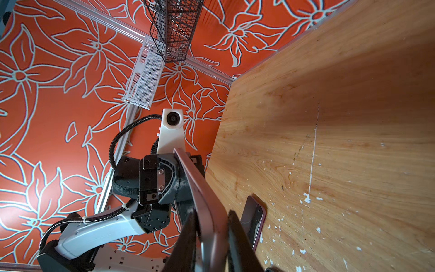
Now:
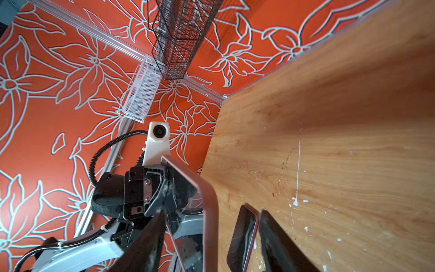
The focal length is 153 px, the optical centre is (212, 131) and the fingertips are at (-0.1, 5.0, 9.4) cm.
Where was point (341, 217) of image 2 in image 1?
[364, 222]
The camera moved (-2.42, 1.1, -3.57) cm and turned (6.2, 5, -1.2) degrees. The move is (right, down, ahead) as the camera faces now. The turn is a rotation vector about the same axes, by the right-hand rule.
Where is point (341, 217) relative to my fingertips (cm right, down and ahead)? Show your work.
Same point in image 1: (364, 222)
Lens distortion: small
With the camera's turn undone = (364, 222) rotated by (-6.2, -5, 1.2) degrees = (347, 241)
Shift in y = 241 - 217 = 24 px
Pixels from centre = 241 - 131 = 110 px
Depth = (focal length * move down - pixels from centre * move ahead) / shift = (153 * 1.1 - 110 * (-3.57)) / 24 = (168.3 - (-392.7)) / 24 = 561 / 24 = 23.4 cm
Right of the camera ≈ 19.9 cm
Down from the camera ≈ 12.3 cm
Offset = (right, down, depth) - fingertips = (19.9, 12.3, 23.4) - (-0.1, 5.0, 9.4) = (20.0, 7.3, 14.0) cm
Between the fingers? no
